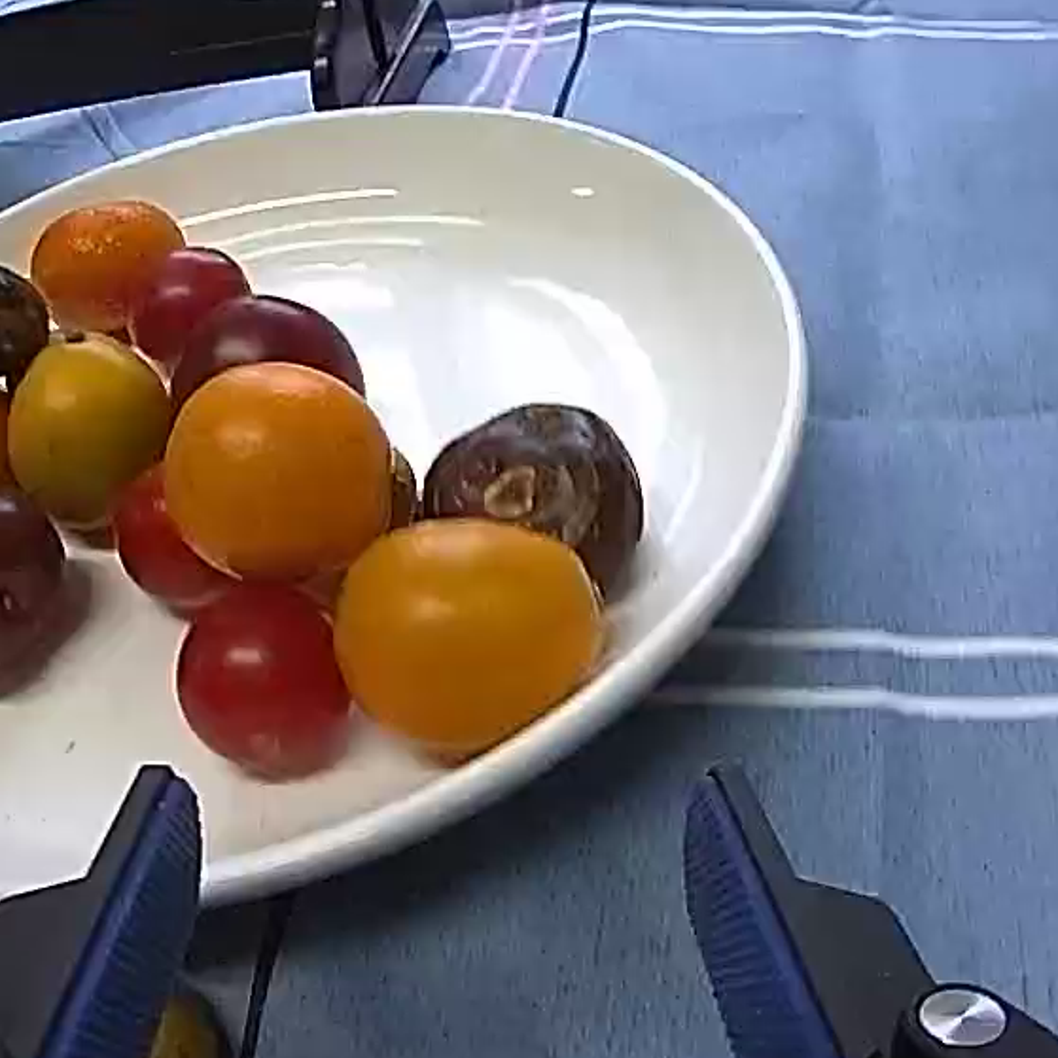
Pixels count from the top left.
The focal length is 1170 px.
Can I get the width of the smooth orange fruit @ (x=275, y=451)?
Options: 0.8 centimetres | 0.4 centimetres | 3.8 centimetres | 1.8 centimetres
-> 3.8 centimetres
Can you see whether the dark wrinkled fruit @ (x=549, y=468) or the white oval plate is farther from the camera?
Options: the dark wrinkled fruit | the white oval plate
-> the white oval plate
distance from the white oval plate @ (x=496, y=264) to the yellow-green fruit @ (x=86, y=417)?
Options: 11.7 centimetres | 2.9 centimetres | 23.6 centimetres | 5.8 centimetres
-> 11.7 centimetres
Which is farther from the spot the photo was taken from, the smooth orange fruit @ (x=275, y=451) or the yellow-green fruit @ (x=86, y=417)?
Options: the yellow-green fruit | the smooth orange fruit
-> the yellow-green fruit
